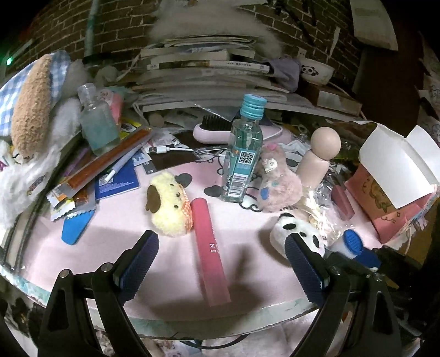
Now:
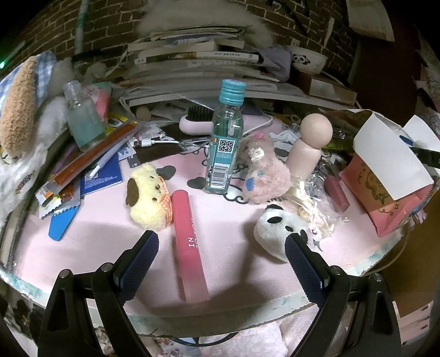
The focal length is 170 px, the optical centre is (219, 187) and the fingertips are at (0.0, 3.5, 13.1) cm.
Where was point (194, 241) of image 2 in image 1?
[216, 247]
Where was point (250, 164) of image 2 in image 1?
[263, 174]
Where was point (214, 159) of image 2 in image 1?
[234, 169]
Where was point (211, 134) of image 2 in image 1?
[231, 146]
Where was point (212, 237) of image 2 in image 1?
[230, 243]
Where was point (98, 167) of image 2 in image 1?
[113, 171]
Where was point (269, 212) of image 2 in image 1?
[283, 219]
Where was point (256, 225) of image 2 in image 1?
[272, 231]
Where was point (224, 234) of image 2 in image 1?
[242, 241]
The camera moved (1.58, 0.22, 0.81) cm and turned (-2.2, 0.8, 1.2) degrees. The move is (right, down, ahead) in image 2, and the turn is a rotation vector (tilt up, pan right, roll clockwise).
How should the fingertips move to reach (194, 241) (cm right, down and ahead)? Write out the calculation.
Match in image 1: (216, 247)
Lens distortion: small
Without the rotation = (216, 247) rotated by (2.2, -0.8, -1.2) degrees = (215, 240)
Disparity in x = 215 - 194 = 21 px
Pixels from centre = 215 - 219 = -4 px
Depth = (focal length * move right - pixels from centre * move ahead) / disparity = (170 * 1.58 - (-4) * 0.81) / 21 = (268.6 - (-3.24)) / 21 = 271.84 / 21 = 12.9 cm
Right of the camera: about -2.0 cm
Down from the camera: about 4.3 cm
From the fingertips = (right, down, depth) - fingertips = (-2.0, 4.3, 12.9) - (0.0, 3.5, 13.1) = (-2.0, 0.8, -0.2) cm
Is that point where the fingertips would close? yes
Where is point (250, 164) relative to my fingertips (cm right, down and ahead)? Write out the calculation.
Match in image 1: (263, 174)
Lens distortion: too large to triangulate
Estimated depth: about 18.7 cm
Right of the camera = (x - centre x) * depth / focal length = (250 - 219) * 18.7 / 170 = 3.4 cm
Down from the camera = (y - centre y) * depth / focal length = (164 - 187) * 18.7 / 170 = -2.5 cm
From the fingertips = (right, down, depth) - fingertips = (3.4, -2.5, 18.7) - (0.0, 3.5, 13.1) = (3.4, -6.0, 5.6) cm
Is that point where the fingertips would close? no
